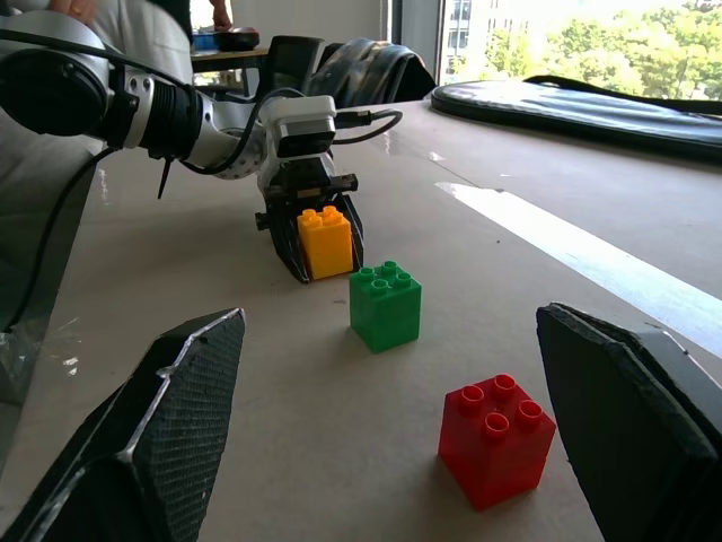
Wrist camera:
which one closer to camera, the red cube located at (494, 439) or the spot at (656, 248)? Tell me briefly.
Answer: The red cube located at (494, 439) is in front.
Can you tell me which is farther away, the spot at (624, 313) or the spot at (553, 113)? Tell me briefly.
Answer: The spot at (553, 113) is the more distant one.
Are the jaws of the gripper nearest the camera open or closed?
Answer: Open
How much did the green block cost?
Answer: The photo doesn't show what the green block cost.
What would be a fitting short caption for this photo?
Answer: Robot grippers and toy blocks on a table
